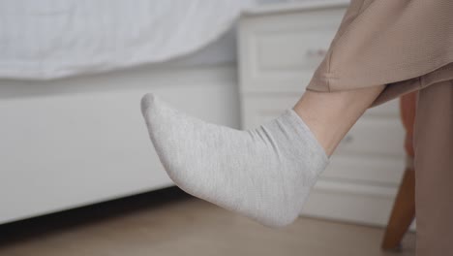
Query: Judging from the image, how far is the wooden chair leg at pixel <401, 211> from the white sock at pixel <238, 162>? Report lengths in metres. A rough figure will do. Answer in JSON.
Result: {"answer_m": 0.5}
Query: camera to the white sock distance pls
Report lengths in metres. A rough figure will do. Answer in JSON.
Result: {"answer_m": 1.3}
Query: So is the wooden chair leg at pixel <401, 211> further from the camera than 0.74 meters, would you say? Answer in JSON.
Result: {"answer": true}
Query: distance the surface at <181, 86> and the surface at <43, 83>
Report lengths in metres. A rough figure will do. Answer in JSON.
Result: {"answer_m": 0.4}
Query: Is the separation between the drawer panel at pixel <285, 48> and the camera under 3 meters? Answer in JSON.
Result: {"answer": true}
